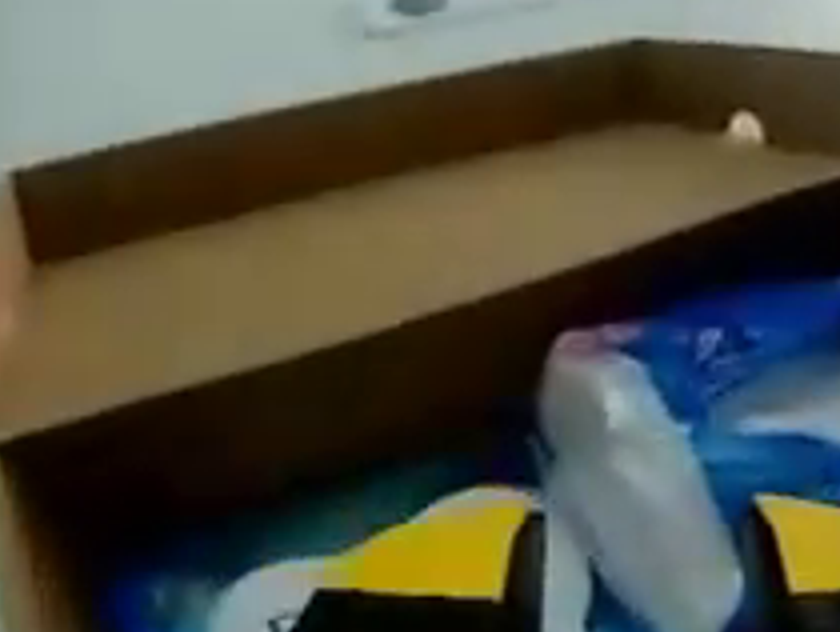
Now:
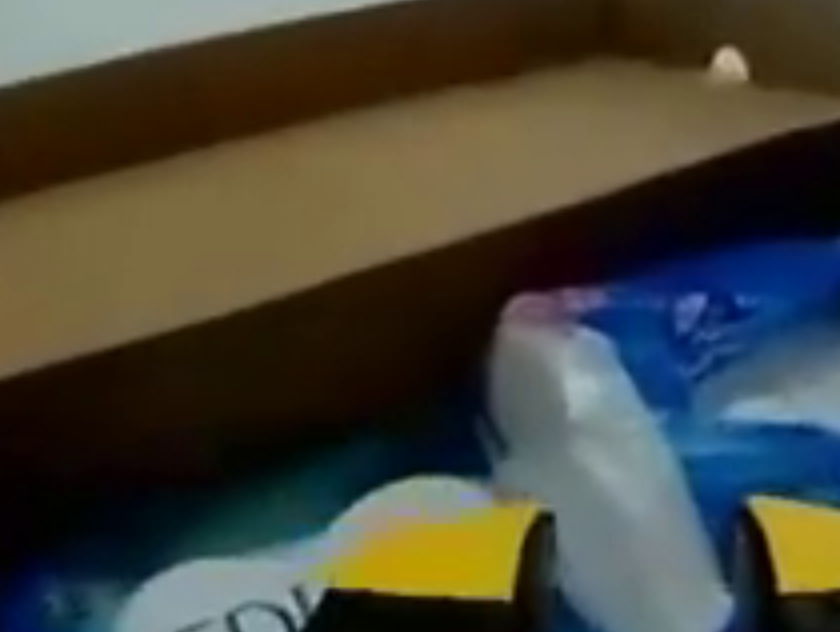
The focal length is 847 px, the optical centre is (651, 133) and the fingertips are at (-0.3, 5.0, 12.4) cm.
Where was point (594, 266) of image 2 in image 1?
[629, 305]
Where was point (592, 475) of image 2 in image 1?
[627, 479]
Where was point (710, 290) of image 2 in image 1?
[725, 324]
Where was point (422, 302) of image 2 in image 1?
[480, 337]
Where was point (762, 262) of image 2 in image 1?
[771, 300]
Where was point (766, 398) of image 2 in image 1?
[776, 415]
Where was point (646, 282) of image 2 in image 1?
[672, 318]
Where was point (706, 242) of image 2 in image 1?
[723, 284]
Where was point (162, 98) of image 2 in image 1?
[235, 162]
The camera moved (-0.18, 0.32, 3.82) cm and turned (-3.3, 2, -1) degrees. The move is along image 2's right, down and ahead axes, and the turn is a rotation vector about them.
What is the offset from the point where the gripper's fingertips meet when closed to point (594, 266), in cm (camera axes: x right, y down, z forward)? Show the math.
Match in image 1: (629, 305)
Lens distortion: too large to triangulate
Depth by eye ≈ 21.4 cm
Right of the camera = (x - centre x) × depth / focal length = (594 - 651) × 21.4 / 847 = -1.4 cm
Down from the camera = (y - centre y) × depth / focal length = (266 - 133) × 21.4 / 847 = 3.4 cm
Offset = (right, down, depth) - fingertips = (-1.4, 3.4, 21.4) - (-0.3, 5.0, 12.4) = (-1.1, -1.6, 9.0) cm
Between the fingers? no
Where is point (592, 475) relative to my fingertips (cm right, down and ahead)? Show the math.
Match in image 1: (627, 479)
Lens distortion: significant, but it mostly cancels in the depth
With the camera's turn undone = (627, 479) rotated by (3.3, -2, 1) degrees = (593, 423)
Parallax in y = 423 - 475 = -52 px
Pixels from centre = 423 - 133 = 290 px
Depth = (focal length × move down - pixels from centre × move ahead) / parallax = (847 × 0.32 - 290 × 3.82) / (-52) = (271.04 - 1107.8) / (-52) = -836.76 / (-52) = 16.1 cm
Right of the camera ≈ -1.2 cm
Down from the camera ≈ 6.9 cm
Offset = (right, down, depth) - fingertips = (-1.2, 6.9, 16.1) - (-0.3, 5.0, 12.4) = (-0.9, 1.9, 3.7) cm
Between the fingers? no
